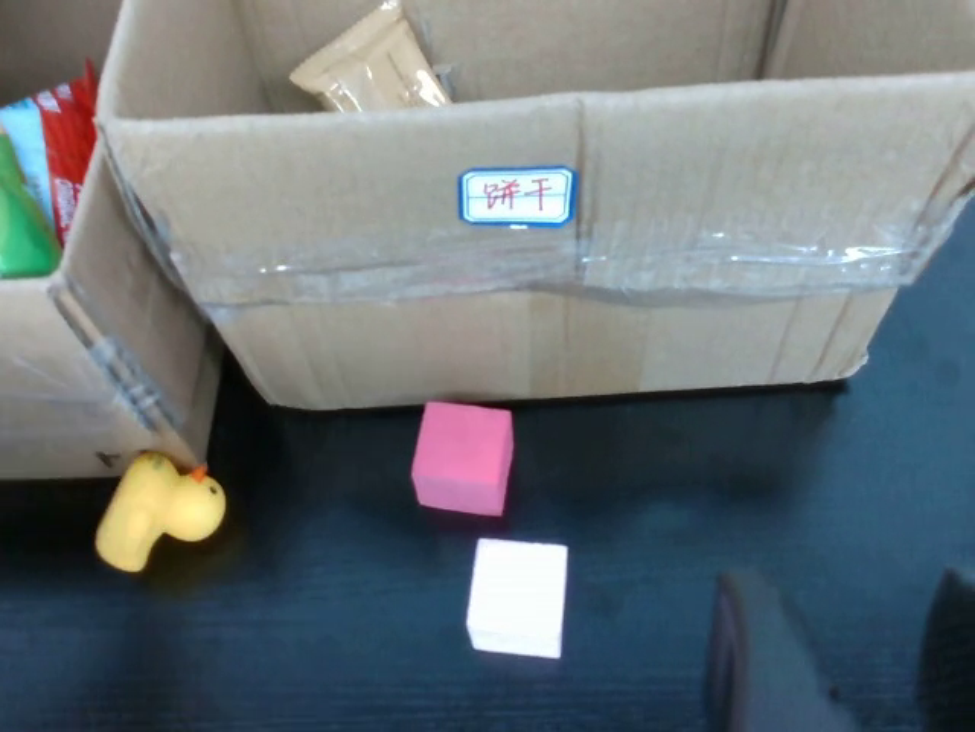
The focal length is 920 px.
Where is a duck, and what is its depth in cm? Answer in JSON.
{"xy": [157, 502], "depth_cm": 40.6}
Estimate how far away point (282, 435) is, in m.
0.448
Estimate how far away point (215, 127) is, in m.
0.299
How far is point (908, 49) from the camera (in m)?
0.348
